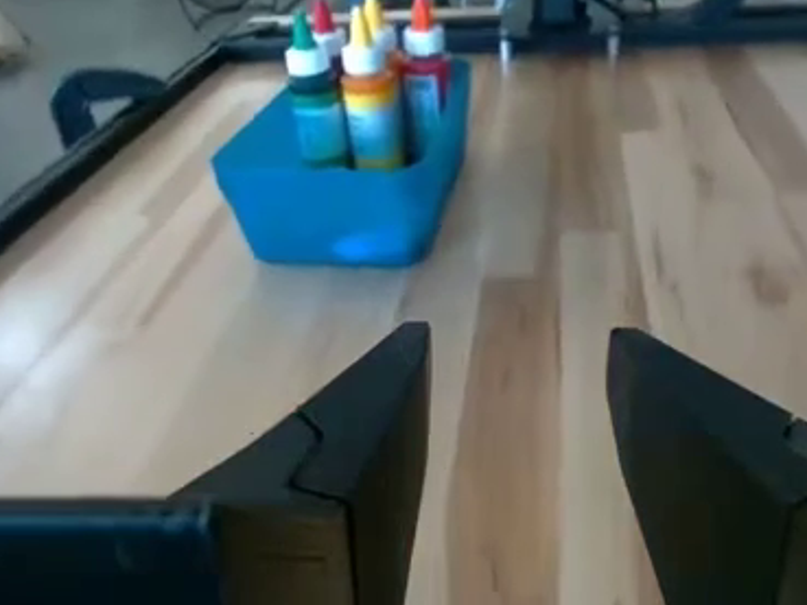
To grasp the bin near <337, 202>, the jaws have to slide left.
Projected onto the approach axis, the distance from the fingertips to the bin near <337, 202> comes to 28 centimetres.
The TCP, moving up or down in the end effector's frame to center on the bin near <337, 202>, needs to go 6 centimetres down.
